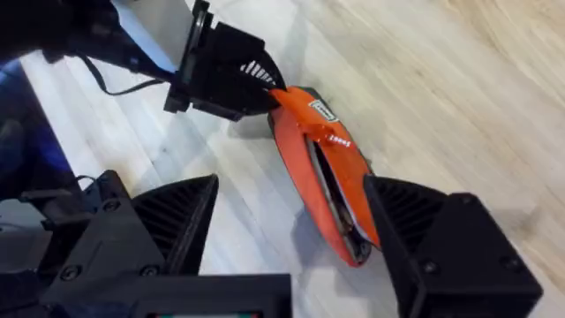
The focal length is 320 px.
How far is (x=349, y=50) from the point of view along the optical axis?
0.438 metres

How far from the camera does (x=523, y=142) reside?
0.361m

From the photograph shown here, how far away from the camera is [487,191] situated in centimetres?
36.3

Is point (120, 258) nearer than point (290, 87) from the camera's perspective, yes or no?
Yes

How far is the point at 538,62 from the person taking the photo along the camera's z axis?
37.0cm

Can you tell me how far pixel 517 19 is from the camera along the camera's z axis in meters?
0.384

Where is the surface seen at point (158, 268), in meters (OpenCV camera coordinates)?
(-0.044, 0.039, 0.111)

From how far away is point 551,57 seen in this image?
0.367 m

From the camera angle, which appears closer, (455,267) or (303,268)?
(455,267)

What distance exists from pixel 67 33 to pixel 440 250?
0.967ft

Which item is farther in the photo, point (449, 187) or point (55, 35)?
point (449, 187)

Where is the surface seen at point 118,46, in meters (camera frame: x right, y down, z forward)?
(-0.145, -0.093, 0.278)

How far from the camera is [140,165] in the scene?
50.5 cm

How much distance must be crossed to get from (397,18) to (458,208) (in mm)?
364

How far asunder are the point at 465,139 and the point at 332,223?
0.189 m

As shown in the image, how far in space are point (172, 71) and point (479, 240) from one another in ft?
0.878

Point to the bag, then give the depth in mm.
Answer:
(322,172), 346 mm

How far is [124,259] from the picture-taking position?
11.4 centimetres
